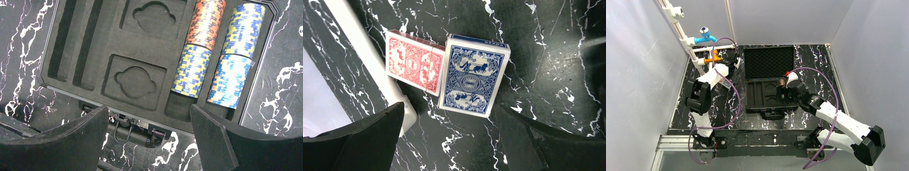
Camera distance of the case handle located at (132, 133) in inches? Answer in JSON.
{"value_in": 10.5}
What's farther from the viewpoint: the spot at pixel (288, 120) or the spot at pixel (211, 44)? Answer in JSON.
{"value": "spot at pixel (288, 120)"}
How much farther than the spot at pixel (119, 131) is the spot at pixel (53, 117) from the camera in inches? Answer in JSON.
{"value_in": 2.0}
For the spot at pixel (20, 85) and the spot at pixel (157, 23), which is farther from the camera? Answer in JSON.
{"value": "spot at pixel (20, 85)"}
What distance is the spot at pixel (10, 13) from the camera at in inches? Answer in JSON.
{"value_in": 13.2}
